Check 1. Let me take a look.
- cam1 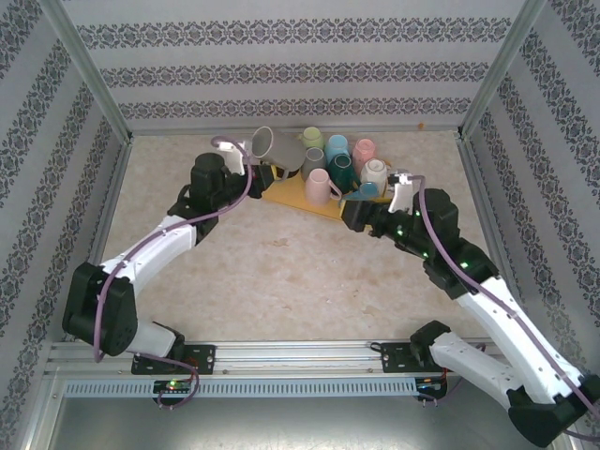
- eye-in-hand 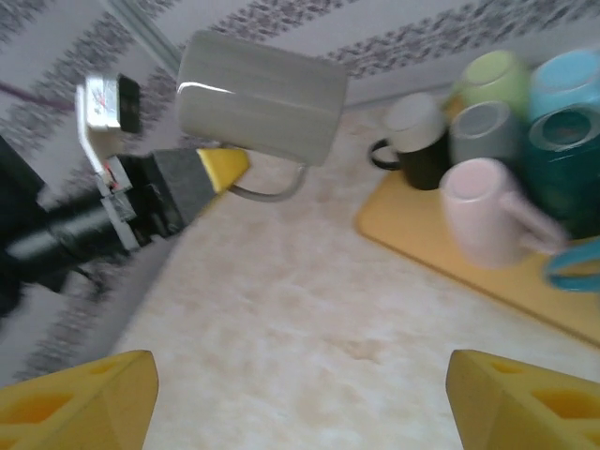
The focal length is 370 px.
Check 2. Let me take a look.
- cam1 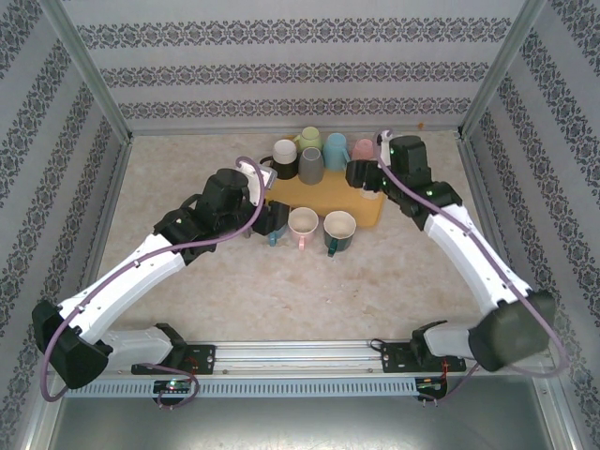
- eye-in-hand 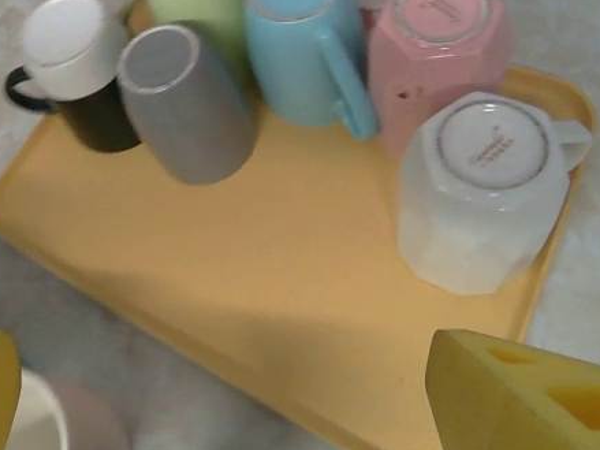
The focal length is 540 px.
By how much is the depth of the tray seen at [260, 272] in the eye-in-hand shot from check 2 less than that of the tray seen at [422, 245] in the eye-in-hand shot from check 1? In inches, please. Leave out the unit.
3.9
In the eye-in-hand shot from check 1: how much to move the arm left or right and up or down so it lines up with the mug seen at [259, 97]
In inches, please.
left: 1.1, then up: 1.7
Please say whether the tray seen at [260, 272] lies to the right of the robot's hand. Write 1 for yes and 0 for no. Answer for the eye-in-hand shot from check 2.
1
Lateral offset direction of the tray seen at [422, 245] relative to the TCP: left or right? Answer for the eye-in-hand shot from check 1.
right
